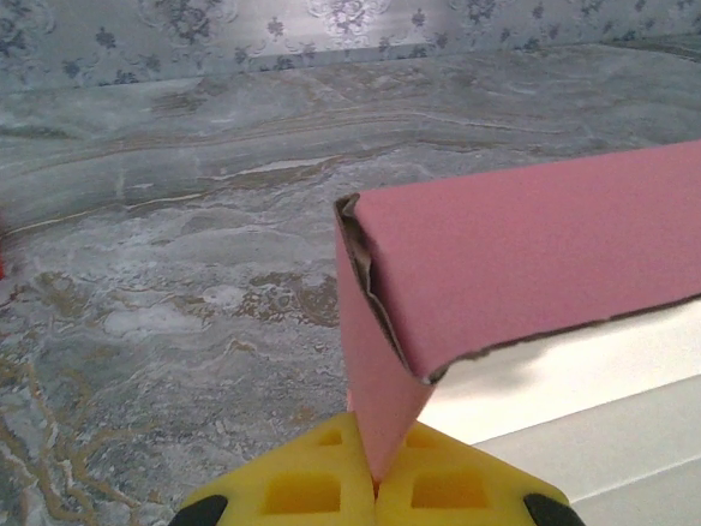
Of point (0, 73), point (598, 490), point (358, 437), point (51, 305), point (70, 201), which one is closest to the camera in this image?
point (358, 437)

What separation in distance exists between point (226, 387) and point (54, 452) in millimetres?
59

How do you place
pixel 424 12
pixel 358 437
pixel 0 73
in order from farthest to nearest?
pixel 424 12 > pixel 0 73 > pixel 358 437

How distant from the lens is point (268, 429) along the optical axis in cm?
16.9

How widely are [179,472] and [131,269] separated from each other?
3.80 inches

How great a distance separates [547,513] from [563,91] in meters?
0.355

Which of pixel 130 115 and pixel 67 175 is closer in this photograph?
pixel 67 175

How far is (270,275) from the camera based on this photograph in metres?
0.215

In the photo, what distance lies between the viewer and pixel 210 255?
22.2 centimetres

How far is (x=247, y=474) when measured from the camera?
0.069 metres

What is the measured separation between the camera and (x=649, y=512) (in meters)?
0.151

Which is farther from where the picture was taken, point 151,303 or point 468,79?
point 468,79

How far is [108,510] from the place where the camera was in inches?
5.87

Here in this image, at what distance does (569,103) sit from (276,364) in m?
0.284

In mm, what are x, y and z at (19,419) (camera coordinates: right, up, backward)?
(-116, -55, -167)

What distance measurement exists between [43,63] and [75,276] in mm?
200

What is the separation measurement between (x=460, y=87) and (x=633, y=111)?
0.126 m

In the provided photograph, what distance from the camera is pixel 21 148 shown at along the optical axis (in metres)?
0.266

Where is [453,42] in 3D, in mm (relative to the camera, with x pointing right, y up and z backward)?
(89, 190, -404)

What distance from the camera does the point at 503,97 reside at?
333mm

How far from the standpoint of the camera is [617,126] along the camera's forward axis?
1.042ft

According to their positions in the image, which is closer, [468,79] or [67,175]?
[67,175]

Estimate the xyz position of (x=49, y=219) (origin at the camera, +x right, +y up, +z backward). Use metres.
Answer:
(-0.146, 0.021, -0.231)
